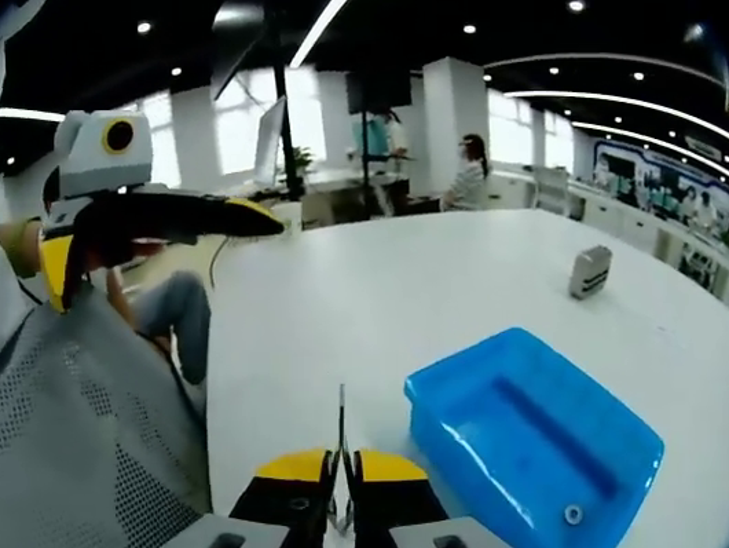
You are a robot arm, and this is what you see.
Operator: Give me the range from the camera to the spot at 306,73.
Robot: 370 centimetres.
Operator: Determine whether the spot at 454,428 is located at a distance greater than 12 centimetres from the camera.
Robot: Yes.
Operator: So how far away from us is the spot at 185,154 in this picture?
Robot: 345 centimetres.
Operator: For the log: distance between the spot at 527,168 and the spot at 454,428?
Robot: 594 centimetres.
